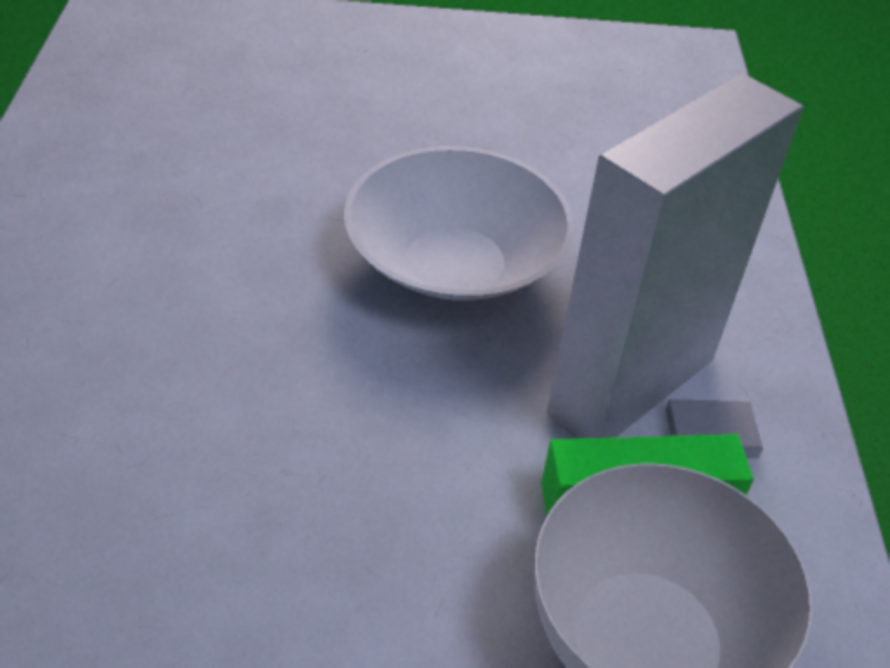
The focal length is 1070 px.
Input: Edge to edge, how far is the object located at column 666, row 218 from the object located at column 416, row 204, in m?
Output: 0.058
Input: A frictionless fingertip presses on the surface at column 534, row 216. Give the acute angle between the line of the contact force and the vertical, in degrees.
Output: 46
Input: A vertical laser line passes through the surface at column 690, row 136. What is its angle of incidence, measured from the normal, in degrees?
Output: 0
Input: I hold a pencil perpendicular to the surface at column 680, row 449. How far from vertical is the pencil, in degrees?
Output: 0
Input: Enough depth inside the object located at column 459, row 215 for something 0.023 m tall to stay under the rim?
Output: Yes.
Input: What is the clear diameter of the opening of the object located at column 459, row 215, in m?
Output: 0.142
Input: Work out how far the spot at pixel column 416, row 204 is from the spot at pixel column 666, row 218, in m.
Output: 0.276
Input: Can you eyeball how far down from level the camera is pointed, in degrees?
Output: 46
